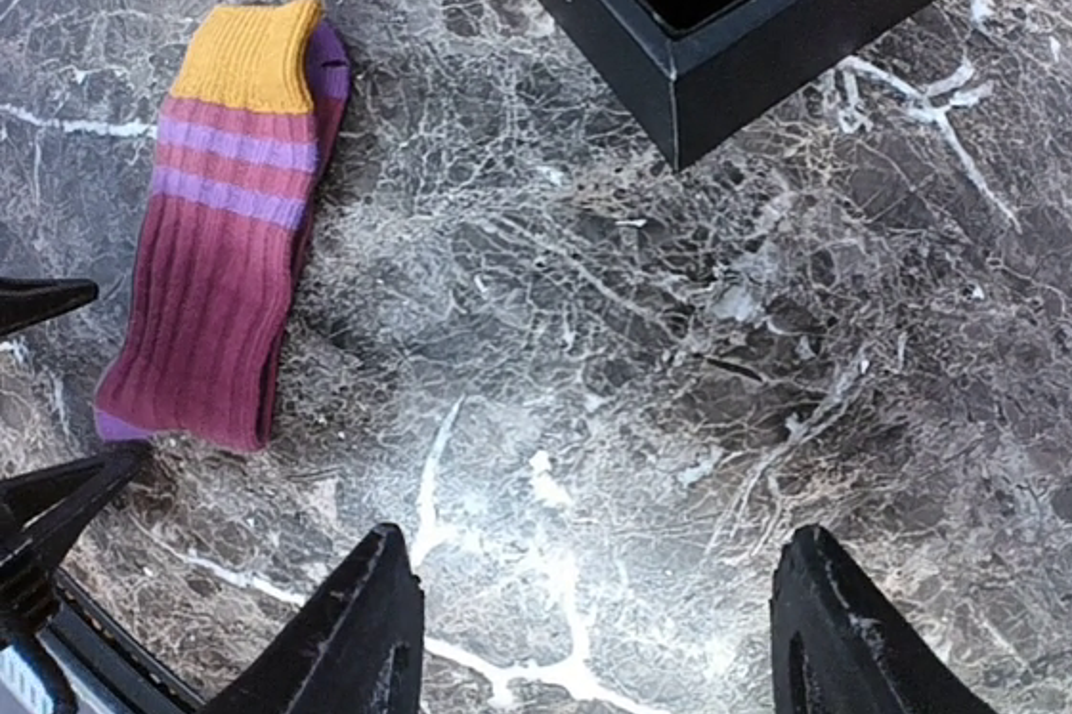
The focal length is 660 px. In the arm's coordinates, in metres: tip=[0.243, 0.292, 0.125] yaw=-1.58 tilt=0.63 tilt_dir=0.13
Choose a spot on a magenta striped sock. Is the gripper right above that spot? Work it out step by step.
Magenta striped sock: pixel (239, 168)
Spot straight below the gripper: (640, 446)
Gap right in the picture ≈ -0.135 m
Gap up in the picture ≈ 0.090 m
Picture right, in the arm's axes = (cos(yaw), sin(yaw)) = (cos(-1.58), sin(-1.58)) = (-0.009, -1.000)
Picture up, in the arm's axes = (-sin(yaw), cos(yaw)) = (1.000, -0.009)
Move = gap right * picture right + gap up * picture up = -0.135 * (-0.009, -1.000) + 0.090 * (1.000, -0.009) = (0.091, 0.134) m
Goal = tip + move = (0.243, 0.292) + (0.091, 0.134) = (0.334, 0.426) m
Distance to move = sqrt(0.091^2 + 0.134^2) = 0.162 m
Lined up (within 0.02 m)? 0.162 >= 0.02, so no
